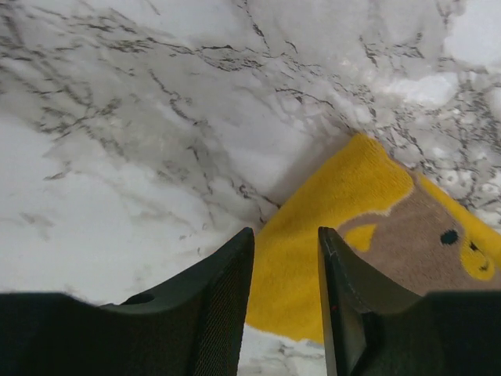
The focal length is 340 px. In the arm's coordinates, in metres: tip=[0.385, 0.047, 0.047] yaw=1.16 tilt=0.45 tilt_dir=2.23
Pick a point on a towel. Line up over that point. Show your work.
Towel: at (403, 225)
Going straight down, the gripper lands at: (270, 190)
Offset right in the picture ≈ 0.070 m
Offset up in the picture ≈ -0.018 m
Picture right, in the arm's axes = (cos(yaw), sin(yaw)) = (cos(1.16), sin(1.16)) = (0.399, 0.917)
Picture up, in the arm's axes = (-sin(yaw), cos(yaw)) = (-0.917, 0.399)
Move = offset right × picture right + offset up × picture up = 0.070 × (0.399, 0.917) + (-0.018) × (-0.917, 0.399) = (0.044, 0.057) m
Target = tip + move = (0.385, 0.047) + (0.044, 0.057) = (0.429, 0.104) m
Distance to move = √(0.044² + 0.057²) = 0.072 m
Lined up before the move (within 0.02 m)? 0.072 ≥ 0.02, so no
